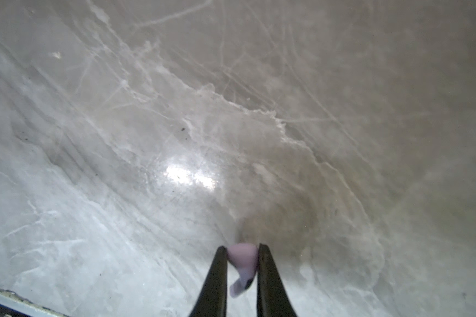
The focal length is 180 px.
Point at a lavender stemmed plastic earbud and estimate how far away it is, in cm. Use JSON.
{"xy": [241, 252], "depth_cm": 8.7}
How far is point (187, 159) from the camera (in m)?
0.103
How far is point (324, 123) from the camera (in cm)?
9.2
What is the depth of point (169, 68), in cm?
9.6
